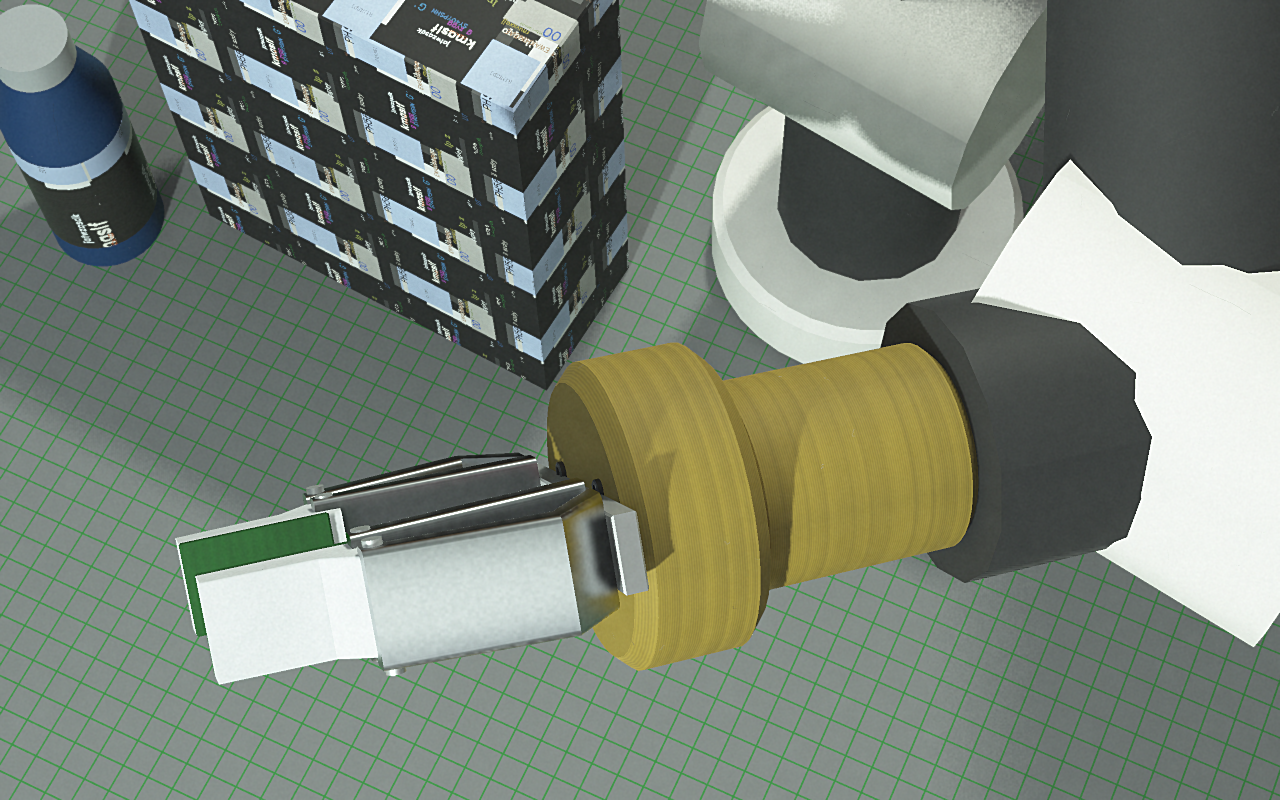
**Question:** How far away does the spot at pixel x=241, y=109 sit from the point where this was shot?
A: 78.4 cm
B: 756.9 cm
C: 355.5 cm
D: 167.0 cm
**Answer:** A

**Question:** How far away does the bottle at x=74, y=141 sit from the point where this was shot?
A: 36.5 cm
B: 80.2 cm
C: 54.1 cm
**Answer:** B

**Question:** How far away does the spot at pixel x=648, y=742 sit from the point where this was shot?
A: 78.8 cm
B: 129.5 cm
**Answer:** A

**Question:** How far away does the spot at pixel x=774, y=100 sit from the point where this was shot?
A: 294.4 cm
B: 586.6 cm
C: 74.2 cm
D: 147.8 cm
**Answer:** C

**Question:** How far away does the spot at pixel x=208, y=215 sit from the point where this was shot?
A: 258.1 cm
B: 89.1 cm
C: 151.7 cm
D: 52.4 cm
**Answer:** B

**Question:** How far away does the spot at pixel x=669, y=633 sit from the point where this was shot?
A: 103.4 cm
B: 215.3 cm
C: 448.3 cm
D: 49.6 cm
**Answer:** D

